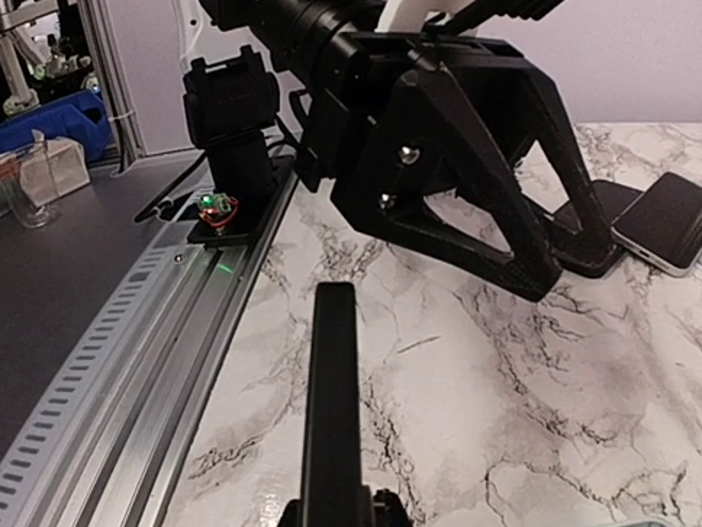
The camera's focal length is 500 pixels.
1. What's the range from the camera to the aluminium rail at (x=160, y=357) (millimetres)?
315 millimetres
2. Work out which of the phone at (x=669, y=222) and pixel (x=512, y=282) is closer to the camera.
pixel (x=512, y=282)
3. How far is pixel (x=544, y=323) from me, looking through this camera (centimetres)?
29.5 centimetres
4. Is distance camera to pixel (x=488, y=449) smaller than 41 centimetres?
yes
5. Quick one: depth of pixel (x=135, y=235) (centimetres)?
48.7 centimetres
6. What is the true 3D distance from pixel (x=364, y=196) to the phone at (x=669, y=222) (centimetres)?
30.3 centimetres
